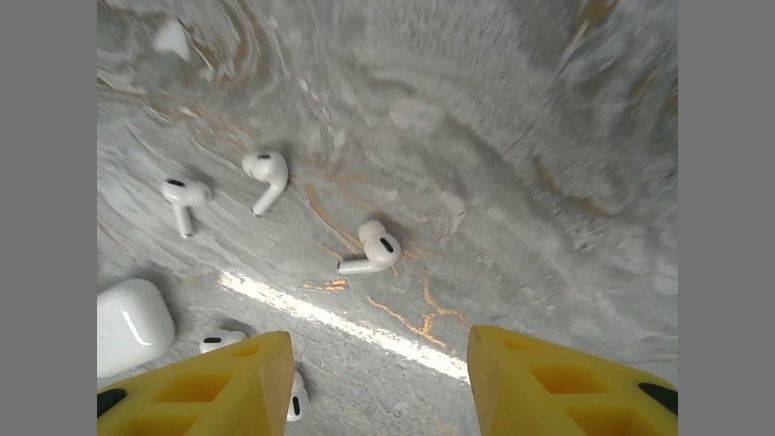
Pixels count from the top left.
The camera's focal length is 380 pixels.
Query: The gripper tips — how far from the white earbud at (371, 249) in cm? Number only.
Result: 7.5
